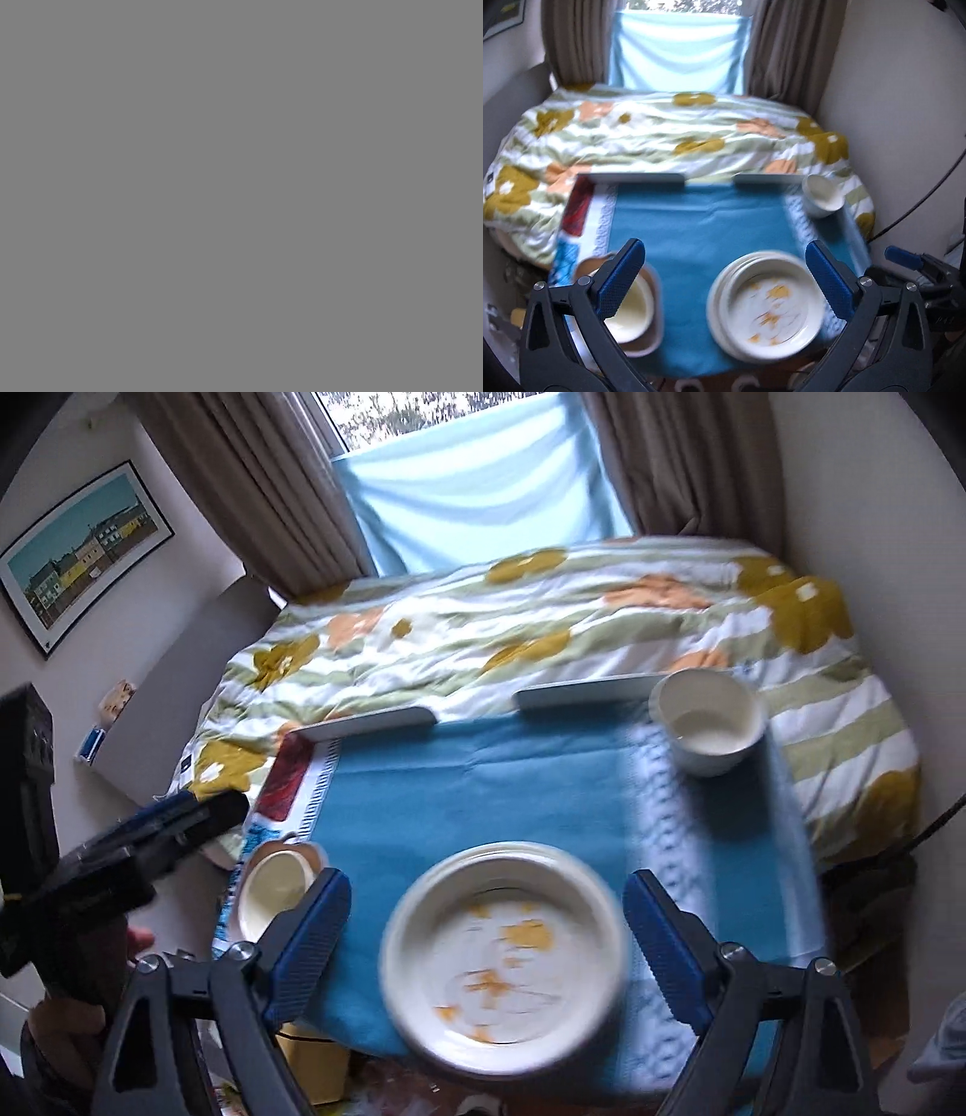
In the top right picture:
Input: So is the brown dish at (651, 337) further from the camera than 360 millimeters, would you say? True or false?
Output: False
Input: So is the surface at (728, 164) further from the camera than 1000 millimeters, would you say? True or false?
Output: False
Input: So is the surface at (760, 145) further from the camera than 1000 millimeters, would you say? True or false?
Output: False
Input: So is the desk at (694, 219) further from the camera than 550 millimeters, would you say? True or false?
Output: False
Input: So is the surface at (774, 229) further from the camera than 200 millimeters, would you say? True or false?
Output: True
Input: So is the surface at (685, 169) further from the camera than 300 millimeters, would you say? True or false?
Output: True
